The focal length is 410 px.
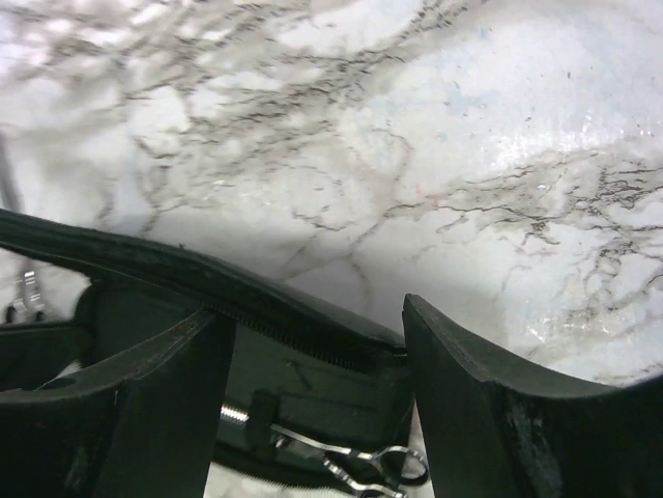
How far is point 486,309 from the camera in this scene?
0.652ft

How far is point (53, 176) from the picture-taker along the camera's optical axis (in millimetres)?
268

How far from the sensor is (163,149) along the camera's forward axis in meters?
0.241

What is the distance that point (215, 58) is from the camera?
0.226 meters

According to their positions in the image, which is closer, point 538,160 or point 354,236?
point 538,160

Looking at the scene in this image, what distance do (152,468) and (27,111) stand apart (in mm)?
287

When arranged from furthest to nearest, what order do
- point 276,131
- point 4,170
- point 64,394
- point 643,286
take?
1. point 4,170
2. point 276,131
3. point 643,286
4. point 64,394

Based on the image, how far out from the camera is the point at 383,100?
0.664 ft

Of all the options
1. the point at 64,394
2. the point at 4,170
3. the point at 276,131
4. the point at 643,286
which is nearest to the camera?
the point at 64,394

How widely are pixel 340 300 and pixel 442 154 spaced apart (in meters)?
0.091

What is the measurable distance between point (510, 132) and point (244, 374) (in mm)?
189

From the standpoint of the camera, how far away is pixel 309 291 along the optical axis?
224 mm

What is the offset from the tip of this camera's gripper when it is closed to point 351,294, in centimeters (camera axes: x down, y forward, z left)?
(0.3, 6.8, -1.5)

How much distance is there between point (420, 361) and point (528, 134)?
0.413 feet

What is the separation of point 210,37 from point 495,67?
0.153 metres

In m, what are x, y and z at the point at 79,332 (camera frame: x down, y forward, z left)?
(0.052, 0.256, 0.162)

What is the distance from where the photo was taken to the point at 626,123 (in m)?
0.175

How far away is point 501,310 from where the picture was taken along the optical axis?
19.7cm

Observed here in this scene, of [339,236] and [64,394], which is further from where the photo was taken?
[339,236]

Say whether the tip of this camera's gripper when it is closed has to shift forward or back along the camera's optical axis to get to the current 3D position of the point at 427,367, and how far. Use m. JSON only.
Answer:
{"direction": "back", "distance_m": 0.038}

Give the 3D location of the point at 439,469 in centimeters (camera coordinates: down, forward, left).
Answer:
(5.4, 10.1, -2.6)

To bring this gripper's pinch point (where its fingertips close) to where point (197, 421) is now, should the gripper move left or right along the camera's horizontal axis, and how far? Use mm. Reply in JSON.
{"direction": "left", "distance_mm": 30}

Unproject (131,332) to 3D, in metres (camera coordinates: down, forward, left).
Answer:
(0.052, 0.257, 0.130)

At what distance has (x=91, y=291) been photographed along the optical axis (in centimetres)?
26.4

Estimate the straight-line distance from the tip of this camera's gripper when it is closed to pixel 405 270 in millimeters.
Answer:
73

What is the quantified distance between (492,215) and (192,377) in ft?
0.499
